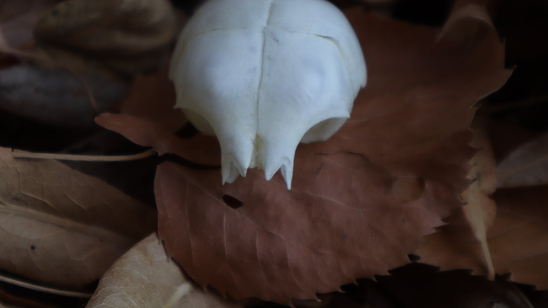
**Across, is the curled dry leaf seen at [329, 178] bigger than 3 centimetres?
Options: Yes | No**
Yes

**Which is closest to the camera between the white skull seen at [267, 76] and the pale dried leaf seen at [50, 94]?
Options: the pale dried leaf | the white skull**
the white skull

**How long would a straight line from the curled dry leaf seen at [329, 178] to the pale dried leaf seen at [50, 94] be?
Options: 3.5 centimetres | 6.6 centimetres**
6.6 centimetres

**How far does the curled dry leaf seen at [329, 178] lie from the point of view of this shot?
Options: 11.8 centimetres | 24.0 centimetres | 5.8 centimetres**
11.8 centimetres

